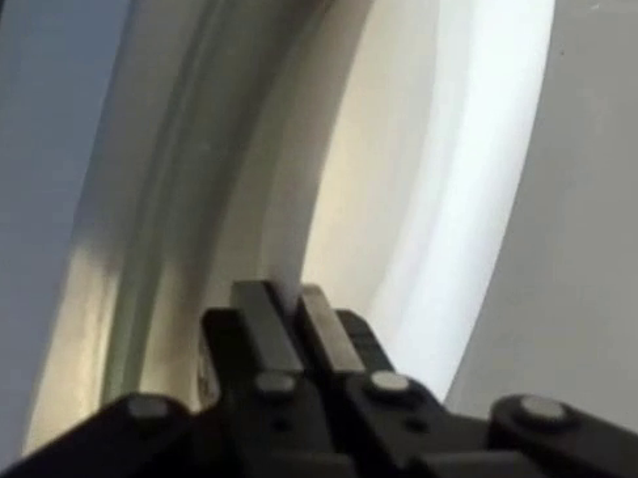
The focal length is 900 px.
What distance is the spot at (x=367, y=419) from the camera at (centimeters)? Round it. 12
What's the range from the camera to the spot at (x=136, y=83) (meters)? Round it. 0.14
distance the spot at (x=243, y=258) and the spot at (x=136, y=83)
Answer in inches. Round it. 2
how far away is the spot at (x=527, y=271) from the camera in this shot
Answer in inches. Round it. 15
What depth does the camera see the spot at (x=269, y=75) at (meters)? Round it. 0.17
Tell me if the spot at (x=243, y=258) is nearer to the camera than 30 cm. yes
